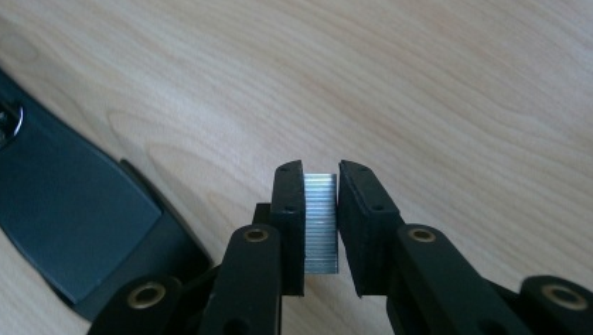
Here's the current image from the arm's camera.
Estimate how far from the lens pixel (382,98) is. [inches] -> I'd estimate 6.2 in.
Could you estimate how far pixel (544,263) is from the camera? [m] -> It's about 0.134 m away.
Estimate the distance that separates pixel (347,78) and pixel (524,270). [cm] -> roughly 12.0 cm
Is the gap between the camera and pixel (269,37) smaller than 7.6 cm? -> Nope.
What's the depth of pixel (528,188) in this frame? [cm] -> I'd say 14.5 cm.
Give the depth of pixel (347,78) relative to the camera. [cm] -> The camera is 16.1 cm from pixel (347,78).
